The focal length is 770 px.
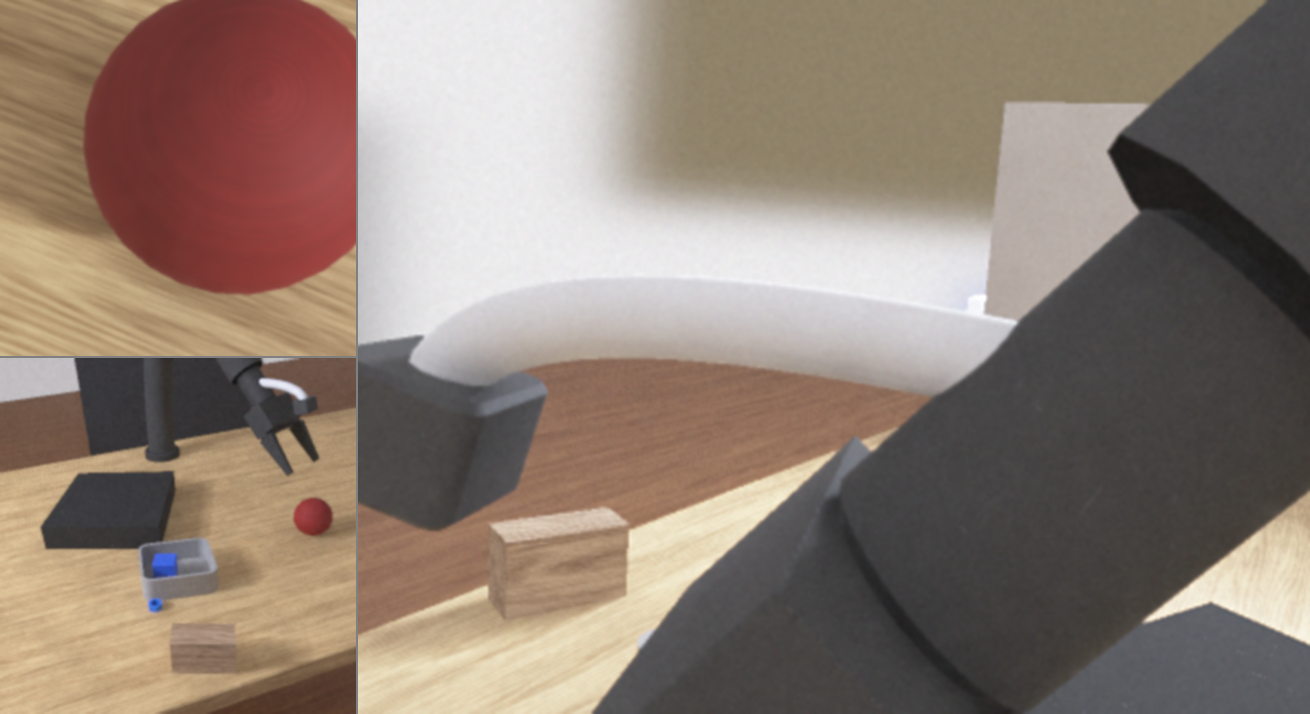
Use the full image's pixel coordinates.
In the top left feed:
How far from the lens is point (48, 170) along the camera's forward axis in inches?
7.97

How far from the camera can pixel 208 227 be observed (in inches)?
5.74

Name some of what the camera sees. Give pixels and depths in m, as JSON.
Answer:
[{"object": "ball", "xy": [239, 140], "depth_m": 0.140}]

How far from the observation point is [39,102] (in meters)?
0.21

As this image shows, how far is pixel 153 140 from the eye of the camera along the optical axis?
0.14m

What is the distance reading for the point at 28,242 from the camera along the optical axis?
19.8cm

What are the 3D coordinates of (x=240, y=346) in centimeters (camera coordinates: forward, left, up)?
(19.7, -1.5, -4.1)

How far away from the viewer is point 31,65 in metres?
0.21

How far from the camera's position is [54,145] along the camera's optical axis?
20.4 cm

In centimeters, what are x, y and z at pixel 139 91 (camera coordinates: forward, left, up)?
(14.8, 0.7, 1.7)

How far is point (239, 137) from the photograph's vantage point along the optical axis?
0.14 m
